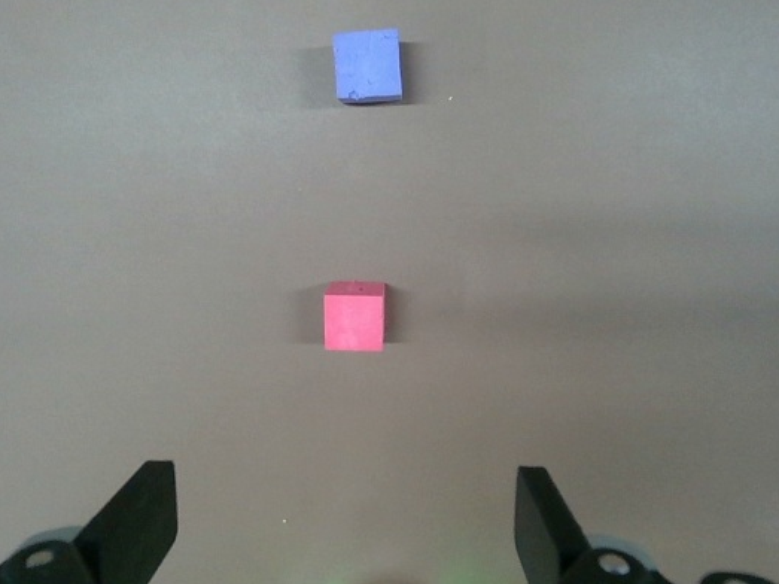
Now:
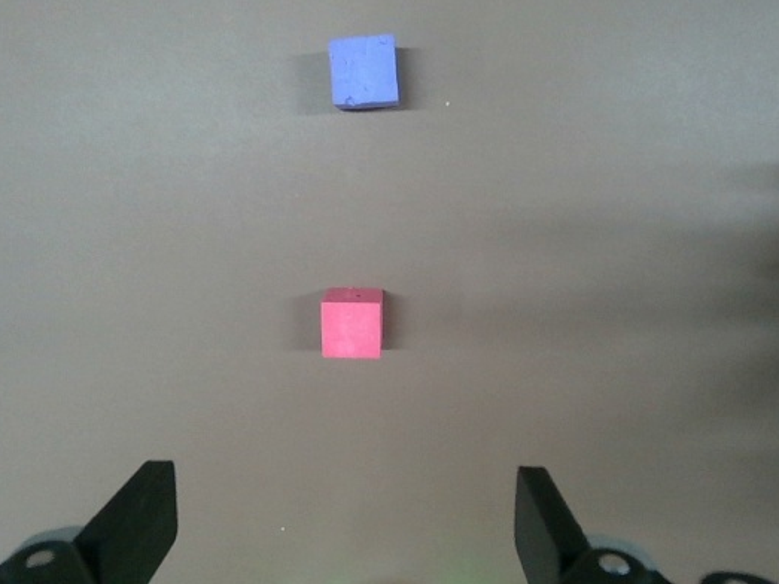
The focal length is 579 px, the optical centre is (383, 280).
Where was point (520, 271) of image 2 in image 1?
[522, 266]
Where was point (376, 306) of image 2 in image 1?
[378, 299]
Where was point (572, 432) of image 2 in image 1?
[573, 426]
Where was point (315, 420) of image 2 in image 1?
[317, 413]
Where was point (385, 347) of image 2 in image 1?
[387, 341]
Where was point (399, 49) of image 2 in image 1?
[403, 44]
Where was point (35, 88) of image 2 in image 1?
[40, 81]
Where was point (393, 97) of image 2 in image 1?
[397, 91]
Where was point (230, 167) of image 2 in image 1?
[234, 160]
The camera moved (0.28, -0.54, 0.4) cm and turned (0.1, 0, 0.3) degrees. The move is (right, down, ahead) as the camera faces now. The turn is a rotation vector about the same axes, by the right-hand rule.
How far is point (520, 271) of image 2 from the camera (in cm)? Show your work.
In image 1: (522, 266)
Lens distortion: small
Corrected for the turn = (522, 266) rotated by (-0.1, 0, -0.3) degrees = (522, 266)
Shift in y = 266 - 271 = -5 px, too small to triangulate
Estimated depth ≈ 62.6 cm
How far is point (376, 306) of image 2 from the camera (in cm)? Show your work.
In image 1: (378, 299)
Lens distortion: small
Corrected for the turn = (378, 299) rotated by (-0.1, 0, -0.3) degrees = (378, 300)
Shift in y = 300 - 306 = -6 px, too small to triangulate
Estimated depth ≈ 57.8 cm
